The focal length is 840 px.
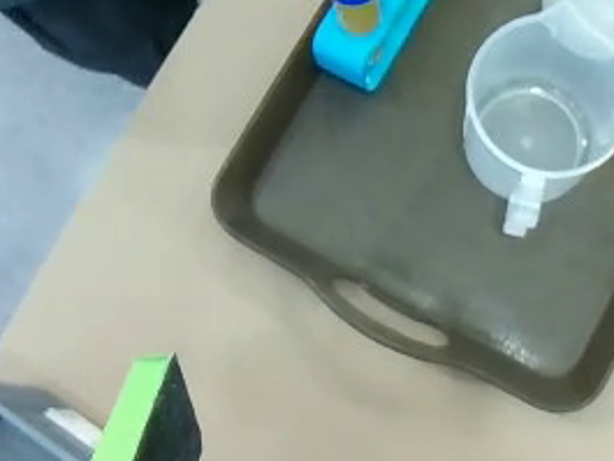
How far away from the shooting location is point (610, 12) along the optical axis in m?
0.505

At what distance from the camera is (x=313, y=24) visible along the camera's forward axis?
569 millimetres

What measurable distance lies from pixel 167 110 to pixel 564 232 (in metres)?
0.293

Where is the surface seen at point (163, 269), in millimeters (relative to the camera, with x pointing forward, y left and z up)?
(587, 101, -29)

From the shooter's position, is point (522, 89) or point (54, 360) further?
point (54, 360)

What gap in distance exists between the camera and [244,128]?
1.946 ft

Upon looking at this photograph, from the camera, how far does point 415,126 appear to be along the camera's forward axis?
1.882 feet

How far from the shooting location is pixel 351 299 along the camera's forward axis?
1.846 ft

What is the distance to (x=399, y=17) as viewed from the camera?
56.6cm

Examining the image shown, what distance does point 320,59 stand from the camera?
21.53 inches

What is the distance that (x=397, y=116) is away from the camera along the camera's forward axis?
0.576m

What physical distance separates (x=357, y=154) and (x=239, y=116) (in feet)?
0.294

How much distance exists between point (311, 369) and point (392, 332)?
7.0cm

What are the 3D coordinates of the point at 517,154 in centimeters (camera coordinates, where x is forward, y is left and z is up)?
(53.7, -13.8, 4.8)

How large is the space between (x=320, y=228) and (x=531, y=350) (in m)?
0.164

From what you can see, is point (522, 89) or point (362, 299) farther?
point (362, 299)

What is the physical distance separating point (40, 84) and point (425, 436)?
1.320 meters

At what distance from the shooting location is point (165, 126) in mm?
602

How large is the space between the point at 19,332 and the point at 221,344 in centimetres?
15.3

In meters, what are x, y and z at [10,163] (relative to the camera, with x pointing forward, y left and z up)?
(1.615, 0.595, 0.124)
